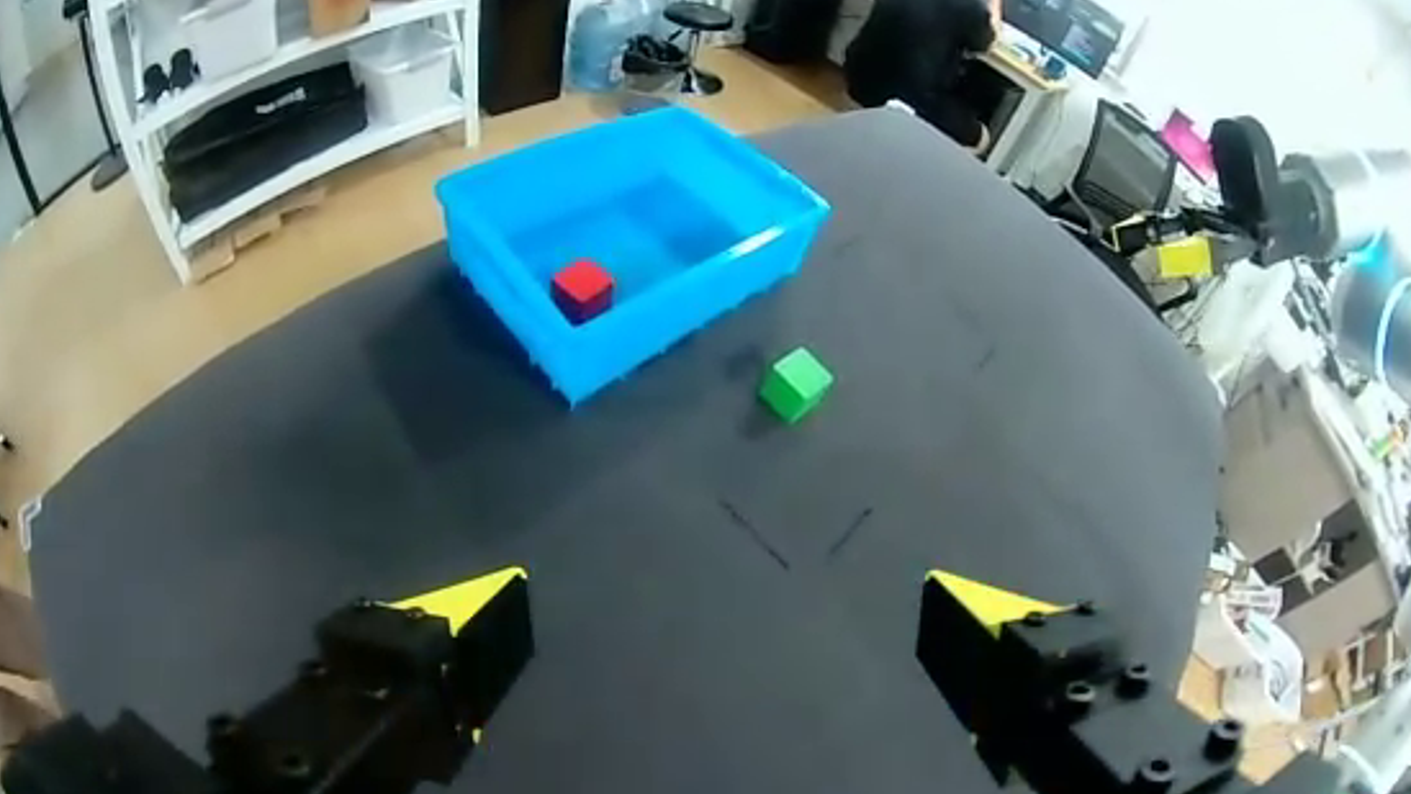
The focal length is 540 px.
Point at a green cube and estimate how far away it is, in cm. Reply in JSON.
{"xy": [798, 381], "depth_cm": 32.4}
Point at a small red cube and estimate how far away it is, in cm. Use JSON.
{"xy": [582, 291], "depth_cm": 31.9}
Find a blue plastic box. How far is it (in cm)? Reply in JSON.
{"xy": [695, 222], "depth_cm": 43.2}
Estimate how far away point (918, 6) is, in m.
1.466
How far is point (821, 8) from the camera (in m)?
2.415
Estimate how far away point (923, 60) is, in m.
1.574
